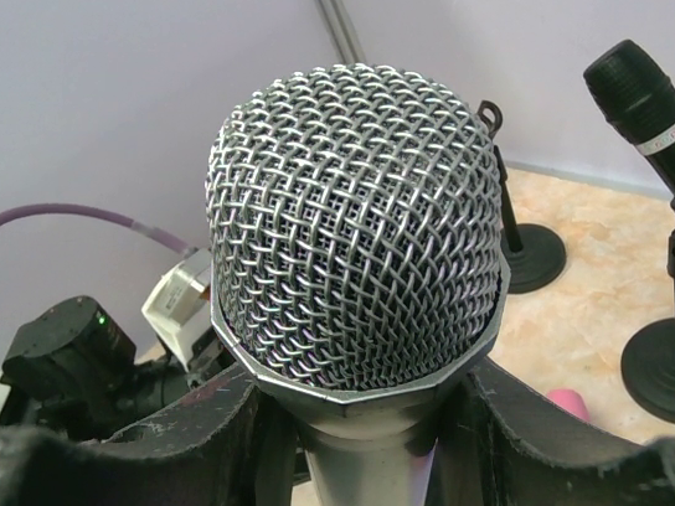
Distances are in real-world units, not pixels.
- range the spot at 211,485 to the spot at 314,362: 0.026m
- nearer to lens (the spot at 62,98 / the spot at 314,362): The spot at 314,362
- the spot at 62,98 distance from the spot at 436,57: 0.528m
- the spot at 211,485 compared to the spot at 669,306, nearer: The spot at 211,485
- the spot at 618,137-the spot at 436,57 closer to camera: The spot at 618,137
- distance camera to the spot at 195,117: 0.830m
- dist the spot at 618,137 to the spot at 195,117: 0.606m
